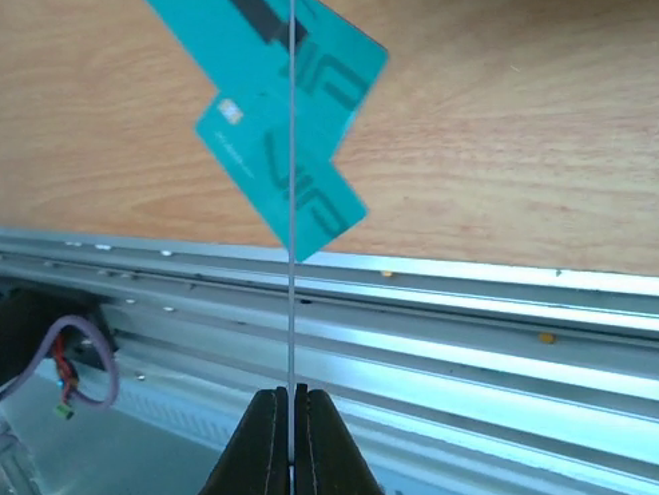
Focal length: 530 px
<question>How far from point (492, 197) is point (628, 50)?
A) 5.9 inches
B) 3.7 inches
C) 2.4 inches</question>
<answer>C</answer>
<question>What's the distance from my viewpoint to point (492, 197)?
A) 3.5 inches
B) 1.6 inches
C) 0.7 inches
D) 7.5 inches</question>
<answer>D</answer>
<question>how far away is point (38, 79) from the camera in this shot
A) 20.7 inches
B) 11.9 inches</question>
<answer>B</answer>
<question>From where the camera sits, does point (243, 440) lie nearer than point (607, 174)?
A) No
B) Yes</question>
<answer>B</answer>
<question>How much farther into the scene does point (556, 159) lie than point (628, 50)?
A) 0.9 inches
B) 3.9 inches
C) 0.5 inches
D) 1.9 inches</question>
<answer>A</answer>
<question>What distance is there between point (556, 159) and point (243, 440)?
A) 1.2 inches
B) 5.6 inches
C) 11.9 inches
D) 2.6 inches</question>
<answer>B</answer>
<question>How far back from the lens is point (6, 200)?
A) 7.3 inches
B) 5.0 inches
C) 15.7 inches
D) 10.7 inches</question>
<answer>C</answer>
